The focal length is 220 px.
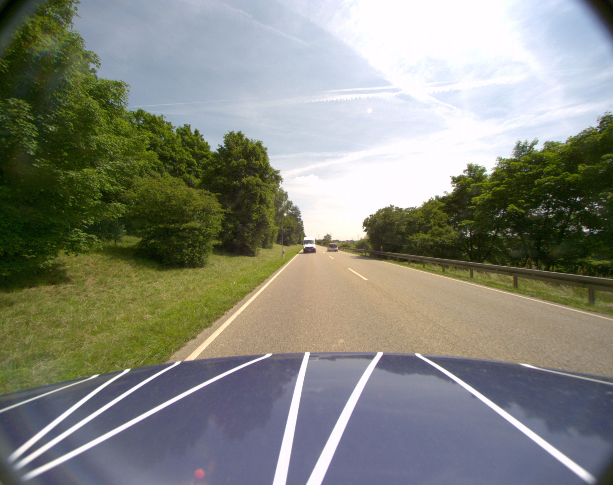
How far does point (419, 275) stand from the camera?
1103cm

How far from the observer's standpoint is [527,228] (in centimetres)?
1494

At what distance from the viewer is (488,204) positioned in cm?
1730

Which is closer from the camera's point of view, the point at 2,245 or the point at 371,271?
the point at 2,245

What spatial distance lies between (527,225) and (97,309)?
75.2 ft

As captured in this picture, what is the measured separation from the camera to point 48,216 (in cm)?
625

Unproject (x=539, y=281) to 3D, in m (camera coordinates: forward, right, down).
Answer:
(6.62, 7.12, 1.13)

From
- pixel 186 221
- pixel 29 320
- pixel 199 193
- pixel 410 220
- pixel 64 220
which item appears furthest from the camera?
pixel 410 220

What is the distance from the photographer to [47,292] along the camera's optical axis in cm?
671

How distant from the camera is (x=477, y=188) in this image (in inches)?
794

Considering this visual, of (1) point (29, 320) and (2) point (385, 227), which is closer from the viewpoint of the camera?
(1) point (29, 320)

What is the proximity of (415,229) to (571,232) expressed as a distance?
1365 centimetres

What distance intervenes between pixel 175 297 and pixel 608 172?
67.9ft

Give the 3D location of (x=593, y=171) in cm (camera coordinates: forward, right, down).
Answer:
(1110, 1474, -378)

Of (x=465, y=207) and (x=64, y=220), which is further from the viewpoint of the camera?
(x=465, y=207)

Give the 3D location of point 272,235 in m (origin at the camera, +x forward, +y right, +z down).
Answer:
(45.40, -7.45, -2.03)

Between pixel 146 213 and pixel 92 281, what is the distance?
418cm

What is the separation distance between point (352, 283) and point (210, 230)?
33.4ft

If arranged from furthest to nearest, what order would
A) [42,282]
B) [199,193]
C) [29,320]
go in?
1. [199,193]
2. [42,282]
3. [29,320]

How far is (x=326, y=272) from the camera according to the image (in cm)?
1192

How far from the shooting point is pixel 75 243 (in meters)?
7.03

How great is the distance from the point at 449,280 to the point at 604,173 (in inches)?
395

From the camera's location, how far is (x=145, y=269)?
35.6 feet
